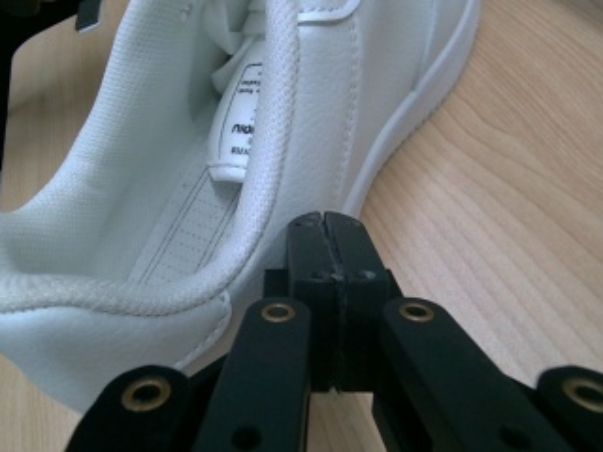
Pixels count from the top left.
Input: So how far away from us is the surface at [455, 140] in this picture? Reply in plain English.
Output: Looking through the camera, the surface at [455, 140] is about 18.3 cm away.
Input: farther from camera: the surface at [524, 36] than the surface at [61, 134]? Write 1 for yes and 0 for no.
Output: 0
Input: farther from camera: the surface at [34, 110] or the surface at [462, 78]? Reply in plain English.
Output: Given the surface at [34, 110] and the surface at [462, 78], the farther one from the lens is the surface at [34, 110].
Input: Does the camera see the surface at [347, 306] from a shorter distance than the surface at [257, 234]? Write 1 for yes and 0 for no.
Output: 1
Input: Let me check the distance from the surface at [462, 78] to the surface at [34, 110]. Reply in plain English.
Output: The straight-line distance between the surface at [462, 78] and the surface at [34, 110] is 28.2 cm.
